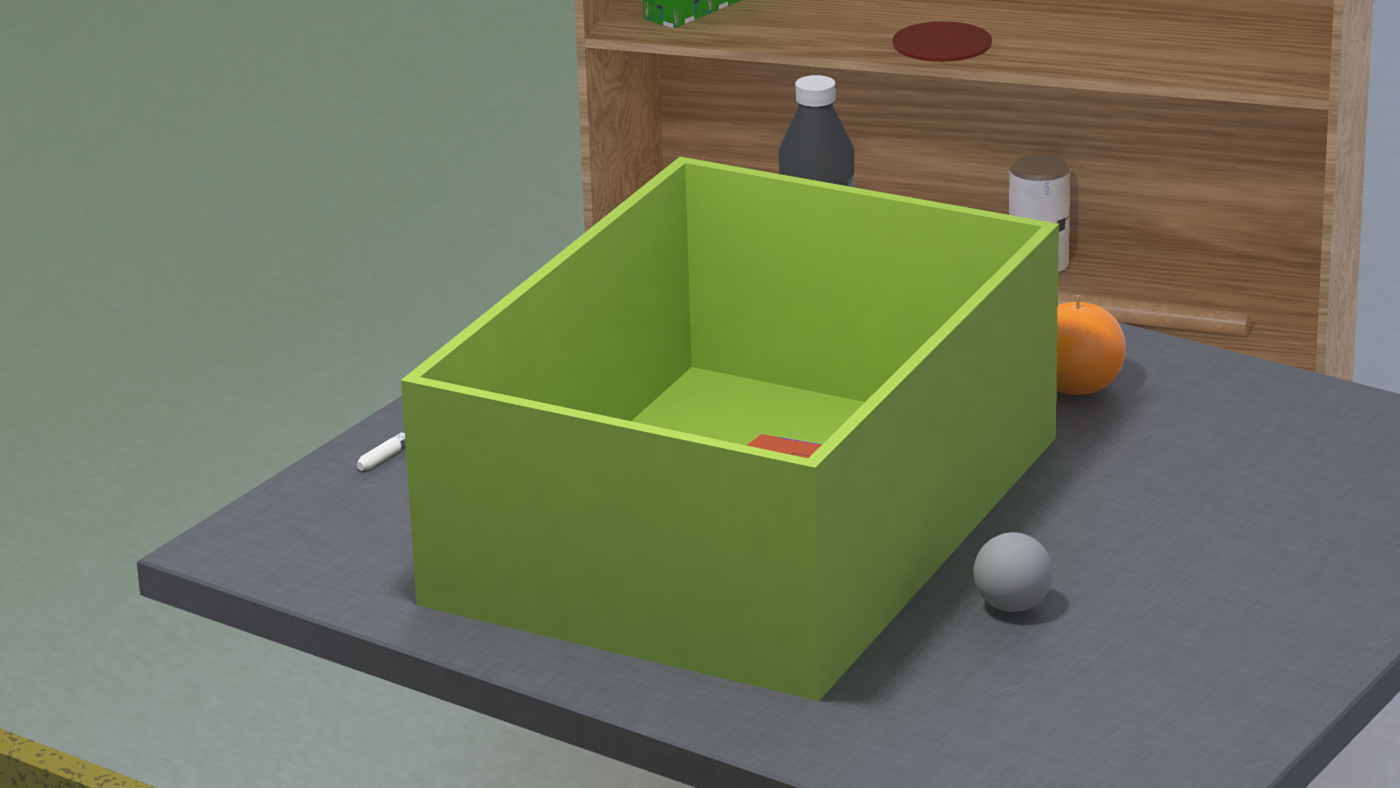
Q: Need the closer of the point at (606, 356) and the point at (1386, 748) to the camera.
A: The point at (606, 356), it seems.
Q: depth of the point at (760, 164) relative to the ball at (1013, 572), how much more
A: I'd say 1.84 m.
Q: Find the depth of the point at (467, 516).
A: About 2.58 m from the camera.
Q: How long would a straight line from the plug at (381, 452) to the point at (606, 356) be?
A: It comes to 0.18 m.
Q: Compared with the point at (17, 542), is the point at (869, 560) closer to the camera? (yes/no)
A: Yes.
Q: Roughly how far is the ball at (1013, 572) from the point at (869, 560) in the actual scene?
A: About 0.10 m apart.
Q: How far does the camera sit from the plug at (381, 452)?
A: Depth: 2.82 m.
